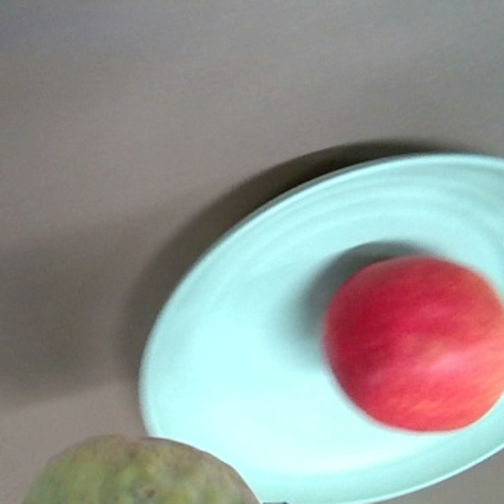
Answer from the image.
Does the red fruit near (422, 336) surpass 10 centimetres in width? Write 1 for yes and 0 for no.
0

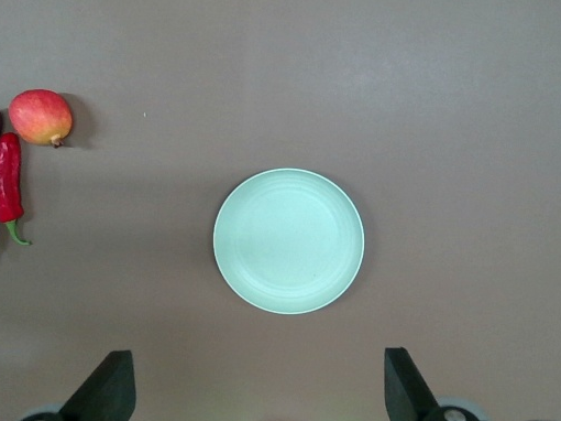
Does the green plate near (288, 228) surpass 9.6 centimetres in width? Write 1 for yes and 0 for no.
1

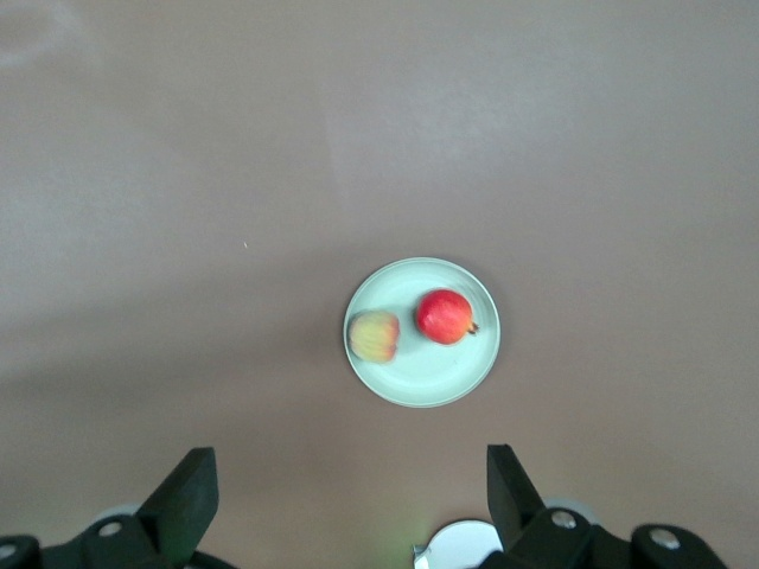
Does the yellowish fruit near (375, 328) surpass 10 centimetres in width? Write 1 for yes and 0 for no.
0

